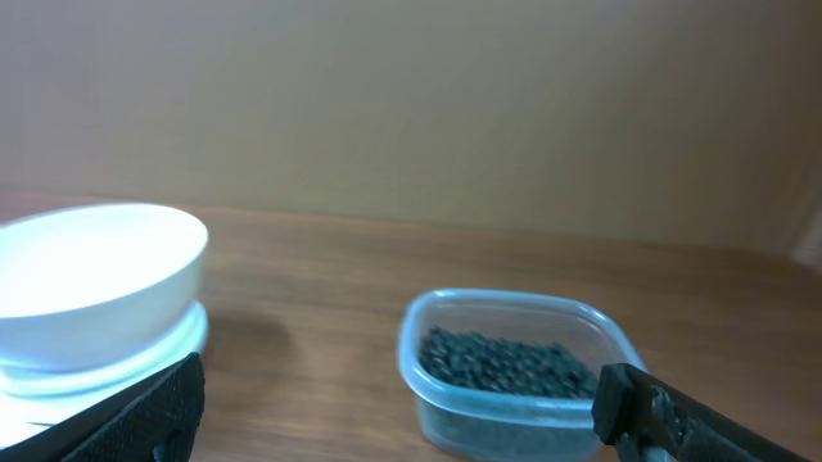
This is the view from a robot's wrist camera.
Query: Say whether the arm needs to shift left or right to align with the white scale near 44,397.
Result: Should be left.
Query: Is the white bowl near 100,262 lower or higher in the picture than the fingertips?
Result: In the picture, the white bowl near 100,262 appears higher than the fingertips.
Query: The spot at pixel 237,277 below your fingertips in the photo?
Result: No.
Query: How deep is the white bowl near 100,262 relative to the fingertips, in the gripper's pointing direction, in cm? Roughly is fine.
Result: The white bowl near 100,262 is 25 centimeters ahead.
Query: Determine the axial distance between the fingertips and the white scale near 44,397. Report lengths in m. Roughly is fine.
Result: 0.13 meters in the pointing direction.
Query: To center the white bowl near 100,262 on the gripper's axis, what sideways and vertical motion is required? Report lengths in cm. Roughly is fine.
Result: You'd move 27 centimeters to the left and 11 centimeters down.
